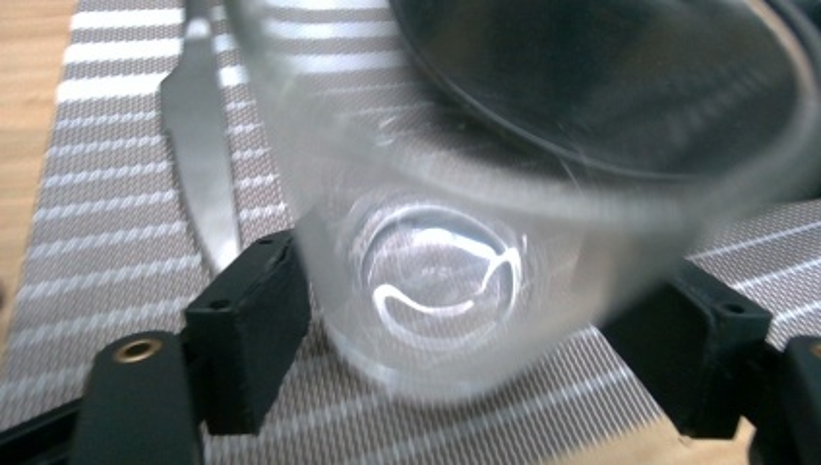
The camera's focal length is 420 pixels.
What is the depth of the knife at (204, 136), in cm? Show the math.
True span ≈ 1.7 cm
Endpoints: (172, 141), (223, 134)
Apparent span = √((223 - 172)² + (141 - 134)²) = 51 px
Depth = focal length · true span / apparent span = 420 · 1.7 / 51 = 14.0 cm
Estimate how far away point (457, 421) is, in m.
0.103
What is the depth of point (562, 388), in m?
0.110
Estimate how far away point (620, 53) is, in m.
0.177
